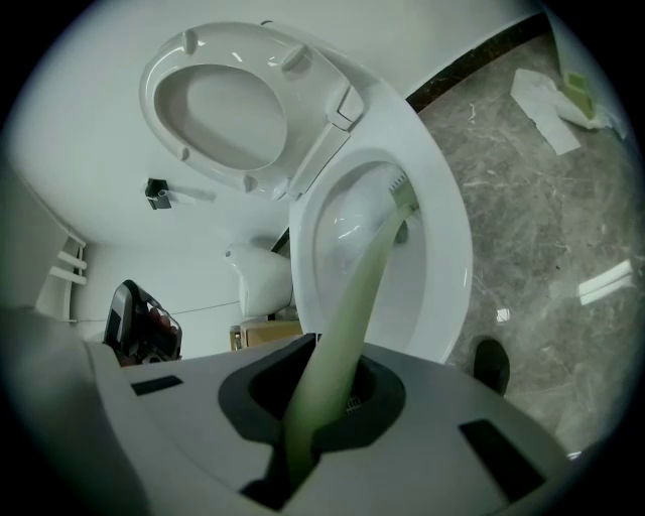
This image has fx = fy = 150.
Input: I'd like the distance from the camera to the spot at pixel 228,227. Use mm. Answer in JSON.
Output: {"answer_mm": 1168}
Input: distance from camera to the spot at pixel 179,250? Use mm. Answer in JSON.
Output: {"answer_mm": 1343}
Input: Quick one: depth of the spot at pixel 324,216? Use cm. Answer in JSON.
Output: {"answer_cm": 39.5}
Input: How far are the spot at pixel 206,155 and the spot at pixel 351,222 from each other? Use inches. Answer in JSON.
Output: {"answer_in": 15.6}
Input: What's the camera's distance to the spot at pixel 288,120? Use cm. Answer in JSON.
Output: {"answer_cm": 19.7}
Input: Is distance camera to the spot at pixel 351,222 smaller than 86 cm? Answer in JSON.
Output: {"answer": true}
